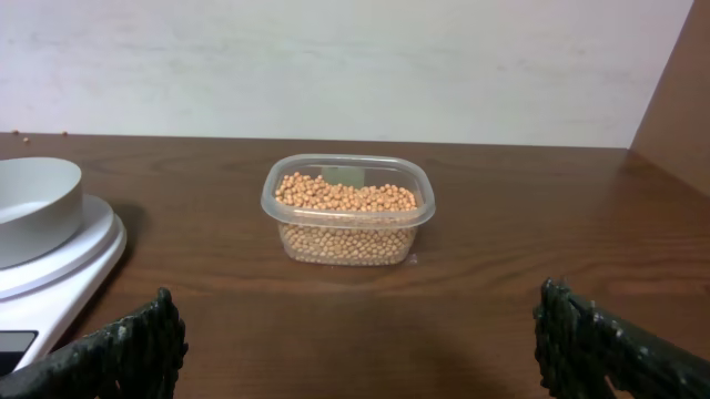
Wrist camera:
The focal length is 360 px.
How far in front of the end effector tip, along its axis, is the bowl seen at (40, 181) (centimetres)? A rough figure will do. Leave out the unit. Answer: 24
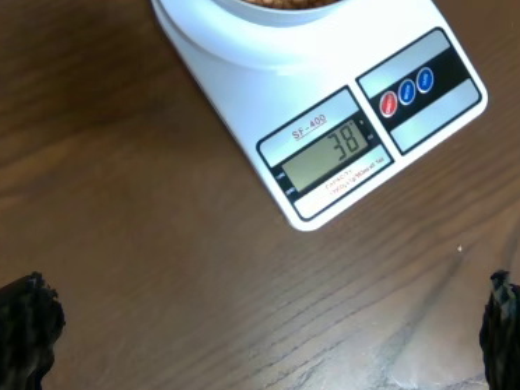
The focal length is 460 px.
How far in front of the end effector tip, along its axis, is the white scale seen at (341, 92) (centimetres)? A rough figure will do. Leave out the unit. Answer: 19
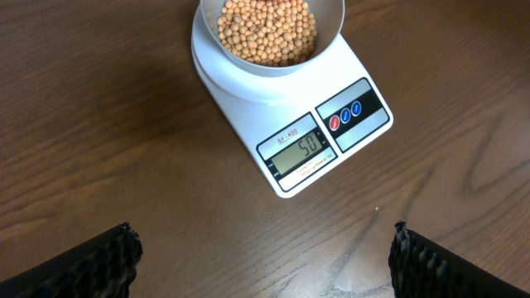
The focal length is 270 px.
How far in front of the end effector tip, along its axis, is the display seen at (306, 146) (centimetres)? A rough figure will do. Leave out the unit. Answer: 17
